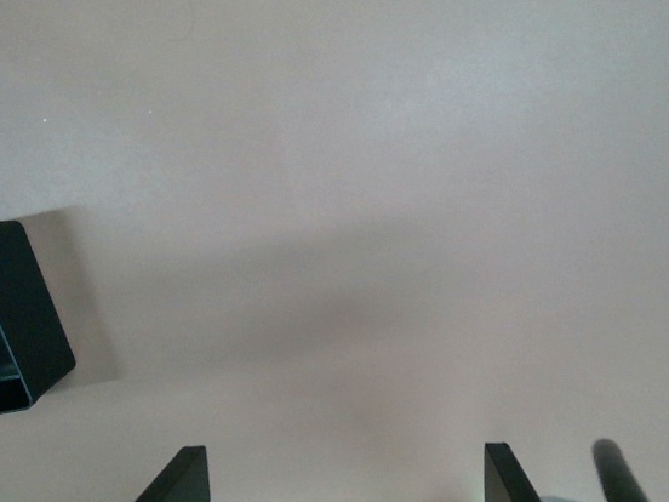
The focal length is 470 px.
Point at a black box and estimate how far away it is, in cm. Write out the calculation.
Pixel: (28, 348)
Edge pixels: (30, 246), (30, 405)
Size in the image = 405 − 246 = 159 px
True size ≈ 21.1 cm
Distance = focal length × true size / size in the image = 470 × 21.1 / 159 = 62.4 cm
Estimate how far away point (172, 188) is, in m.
0.611
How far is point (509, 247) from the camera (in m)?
0.610
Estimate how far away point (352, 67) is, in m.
0.562
